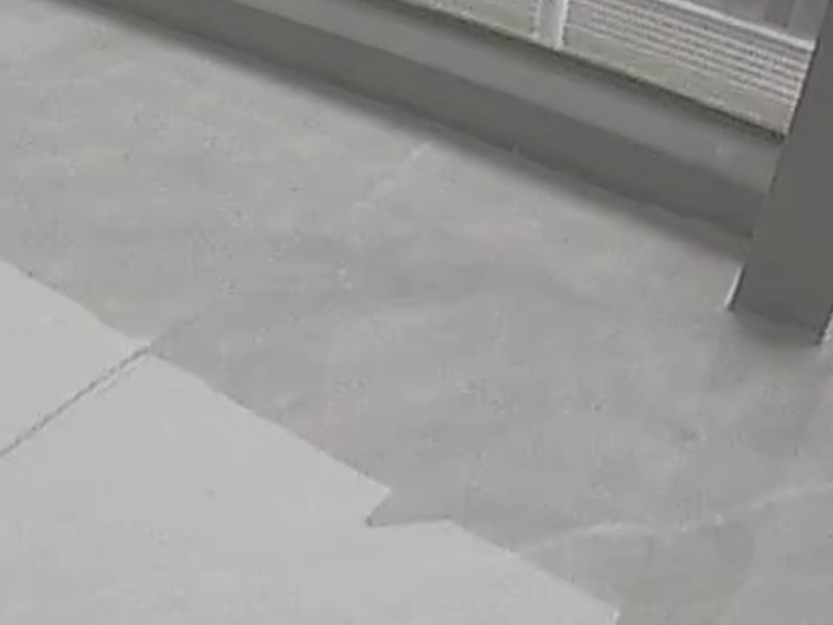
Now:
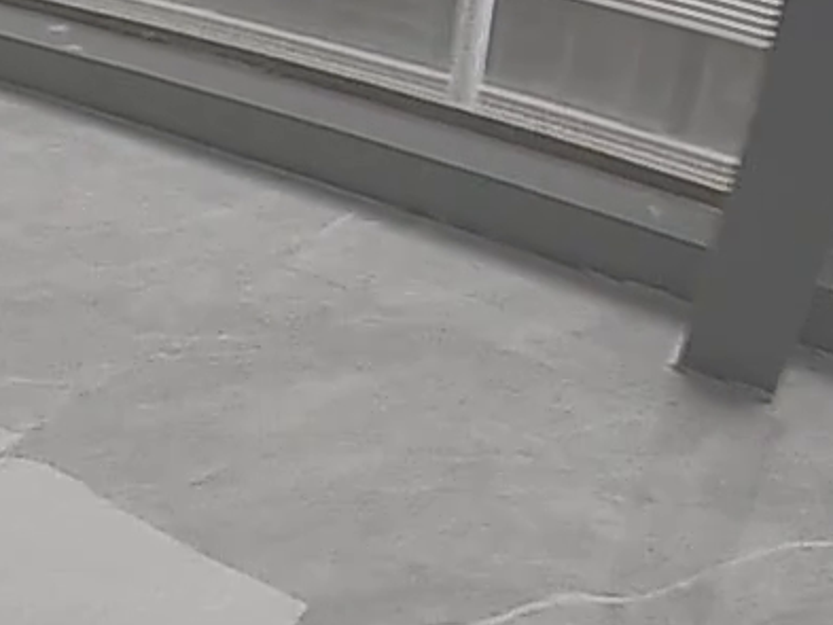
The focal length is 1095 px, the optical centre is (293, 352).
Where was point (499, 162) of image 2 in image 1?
[572, 99]
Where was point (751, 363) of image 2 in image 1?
[802, 306]
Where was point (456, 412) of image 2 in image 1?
[518, 344]
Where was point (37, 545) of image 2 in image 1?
[135, 463]
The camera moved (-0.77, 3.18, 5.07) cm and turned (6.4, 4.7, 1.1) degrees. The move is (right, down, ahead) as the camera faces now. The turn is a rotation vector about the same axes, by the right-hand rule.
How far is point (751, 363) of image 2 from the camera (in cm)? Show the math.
Same point in image 1: (802, 306)
Lens distortion: too large to triangulate
Depth ≈ 59.1 cm
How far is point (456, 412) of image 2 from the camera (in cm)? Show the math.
Same point in image 1: (518, 344)
Lens distortion: small
With the camera's turn undone = (518, 344) rotated by (-6.4, -4.7, -1.1) degrees = (428, 463)
Parallax in y = 463 - 412 = 51 px
Pixels from centre = 463 - 352 = 111 px
Depth = (focal length · move down - pixels from centre · move ahead) / parallax = (1095 · 3.18 - 111 · 5.07) / 51 = (3482.1 - 562.77) / 51 = 2919.33 / 51 = 57.2 cm
